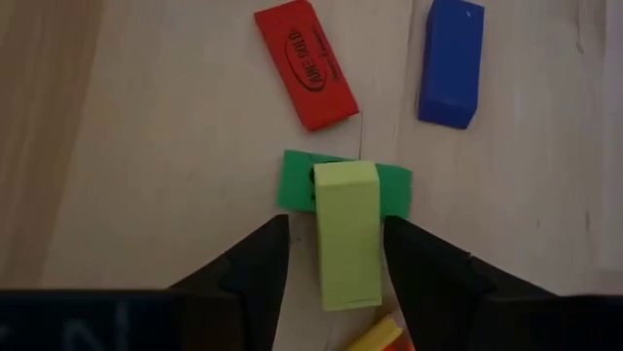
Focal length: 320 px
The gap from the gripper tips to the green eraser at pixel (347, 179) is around 2.2 cm.
